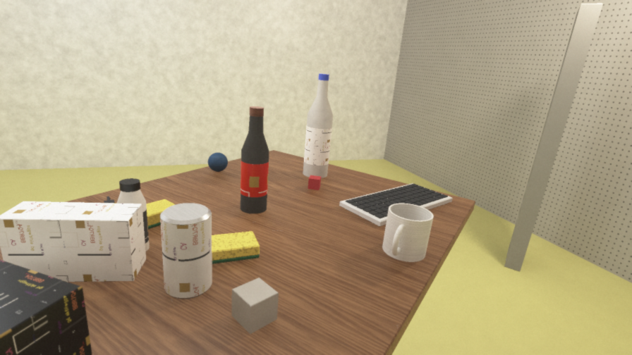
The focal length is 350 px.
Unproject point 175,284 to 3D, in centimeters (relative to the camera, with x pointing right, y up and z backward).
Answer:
(-19.2, -14.8, -48.1)

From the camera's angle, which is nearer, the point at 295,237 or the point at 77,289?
the point at 77,289

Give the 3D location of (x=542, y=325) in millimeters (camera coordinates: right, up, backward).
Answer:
(1082, -708, -1673)

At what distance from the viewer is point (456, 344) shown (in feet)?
4.95

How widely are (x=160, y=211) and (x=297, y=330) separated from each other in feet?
1.27

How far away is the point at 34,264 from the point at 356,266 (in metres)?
0.48

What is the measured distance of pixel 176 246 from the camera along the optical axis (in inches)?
18.21

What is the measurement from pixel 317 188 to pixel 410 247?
37.9cm

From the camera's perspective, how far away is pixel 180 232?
0.46 metres

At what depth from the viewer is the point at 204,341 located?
42.4 centimetres

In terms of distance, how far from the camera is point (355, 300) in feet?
1.72

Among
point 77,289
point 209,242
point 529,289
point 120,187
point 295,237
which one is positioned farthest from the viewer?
point 529,289

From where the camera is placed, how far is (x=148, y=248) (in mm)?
607

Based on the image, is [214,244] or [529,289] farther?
[529,289]

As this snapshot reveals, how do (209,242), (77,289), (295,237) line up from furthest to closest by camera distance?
(295,237) → (209,242) → (77,289)

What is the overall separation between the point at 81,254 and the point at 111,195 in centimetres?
34.9

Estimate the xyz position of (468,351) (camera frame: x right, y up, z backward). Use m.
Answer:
(0.639, -0.734, -1.475)

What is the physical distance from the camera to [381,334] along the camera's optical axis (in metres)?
0.46

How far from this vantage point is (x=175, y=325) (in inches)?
17.49

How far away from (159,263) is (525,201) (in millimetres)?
2061

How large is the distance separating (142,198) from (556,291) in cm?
221.2

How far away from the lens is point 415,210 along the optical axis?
68.9 centimetres
